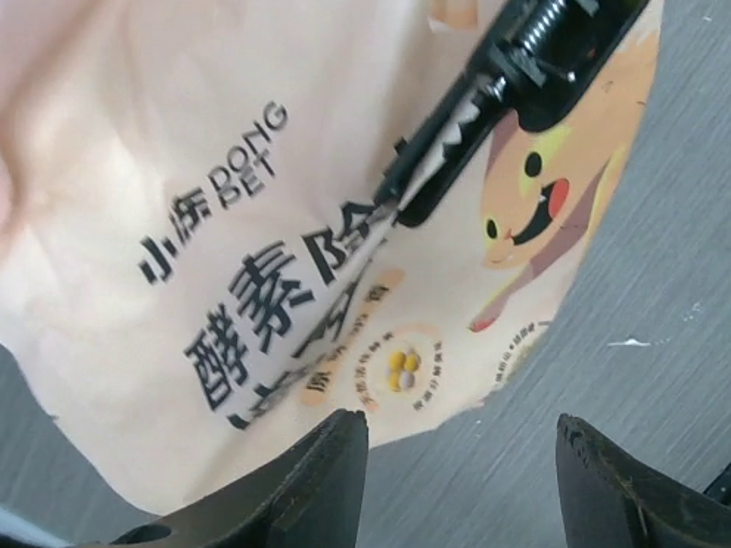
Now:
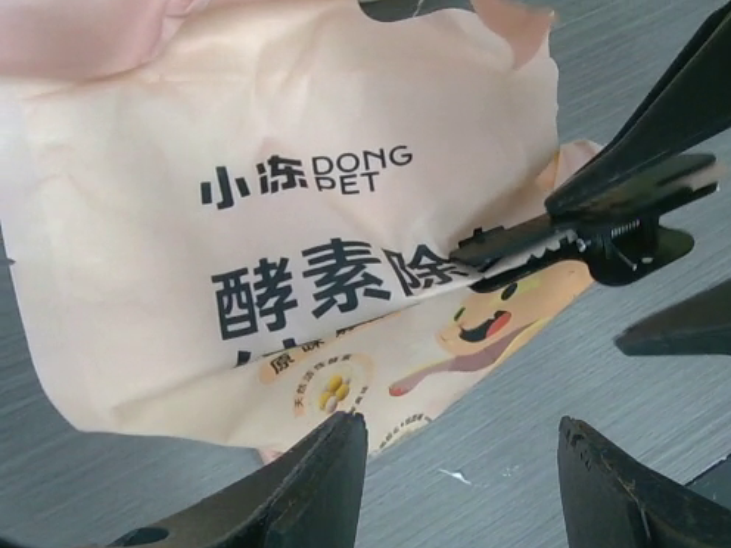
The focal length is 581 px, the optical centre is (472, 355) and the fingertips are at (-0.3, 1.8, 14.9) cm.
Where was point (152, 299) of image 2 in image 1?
[154, 397]
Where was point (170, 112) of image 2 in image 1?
[76, 217]
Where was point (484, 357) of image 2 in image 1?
[568, 235]
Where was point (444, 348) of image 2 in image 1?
[505, 267]
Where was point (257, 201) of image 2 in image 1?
[186, 254]
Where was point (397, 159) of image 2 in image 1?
[274, 123]
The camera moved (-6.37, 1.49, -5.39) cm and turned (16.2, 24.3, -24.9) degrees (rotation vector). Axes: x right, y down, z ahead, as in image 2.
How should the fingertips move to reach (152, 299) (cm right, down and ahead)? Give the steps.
In image 1: (154, 397)
Lens distortion: small
Corrected for the turn = (154, 397) rotated by (-16.2, -24.3, 24.9) degrees = (-336, 341)
Parallax in x = -336 - 152 = -488 px
Pixels from centre = -336 - 472 = -808 px
Depth = (focal length × move right - pixels from centre × move ahead) / parallax = (581 × (-6.37) - (-808) × (-5.39)) / (-488) = (-3700.97 - 4355.12) / (-488) = -8056.09 / (-488) = 16.5 cm
Right of the camera = (x - centre x) × depth / focal length = (152 - 472) × 16.5 / 581 = -9.1 cm
Down from the camera = (y - centre y) × depth / focal length = (299 - 355) × 16.5 / 581 = -1.6 cm
From the fingertips = (right, down, depth) - fingertips = (-9.1, -1.6, 16.5) - (-0.3, 1.8, 14.9) = (-8.8, -3.4, 1.6) cm
If I closed now, would that point be between the fingertips? no
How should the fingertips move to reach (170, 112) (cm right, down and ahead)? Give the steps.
In image 1: (76, 217)
Lens distortion: small
Corrected for the turn = (76, 217) rotated by (-16.2, -24.3, 24.9) degrees = (-268, 79)
Parallax in x = -268 - 170 = -438 px
Pixels from centre = -268 - 472 = -740 px
Depth = (focal length × move right - pixels from centre × move ahead) / parallax = (581 × (-6.37) - (-740) × (-5.39)) / (-438) = (-3700.97 - 3988.6) / (-438) = -7689.57 / (-438) = 17.6 cm
Right of the camera ≈ -9.3 cm
Down from the camera ≈ -7.5 cm
From the fingertips = (right, down, depth) - fingertips = (-9.3, -7.5, 17.6) - (-0.3, 1.8, 14.9) = (-9.0, -9.3, 2.7) cm
If I closed now, would that point be between the fingertips? no
